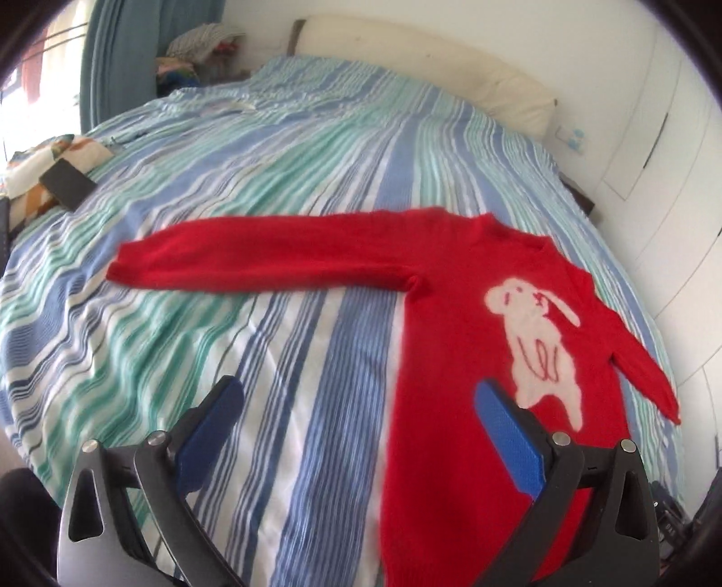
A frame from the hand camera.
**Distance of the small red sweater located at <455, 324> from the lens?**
about 9.9 in

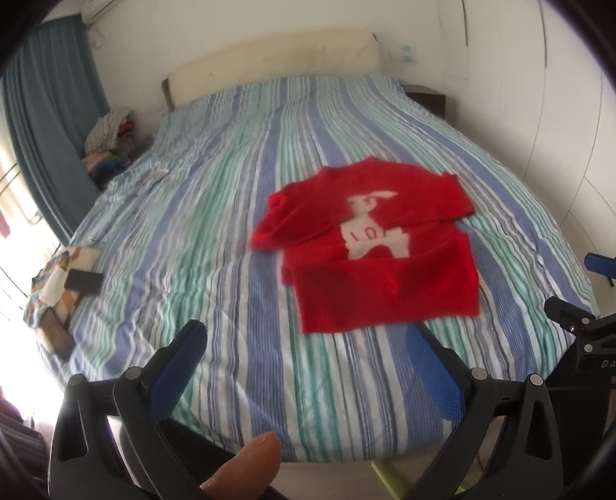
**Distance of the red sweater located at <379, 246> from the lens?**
about 15.3 in

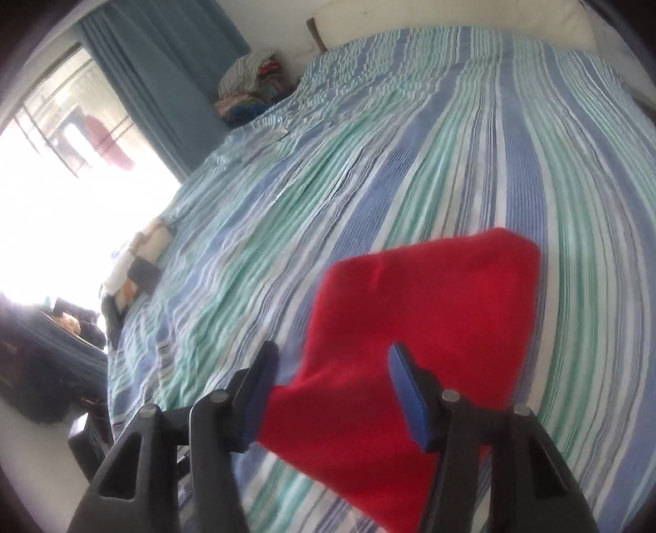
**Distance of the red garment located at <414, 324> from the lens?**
about 7.7 in

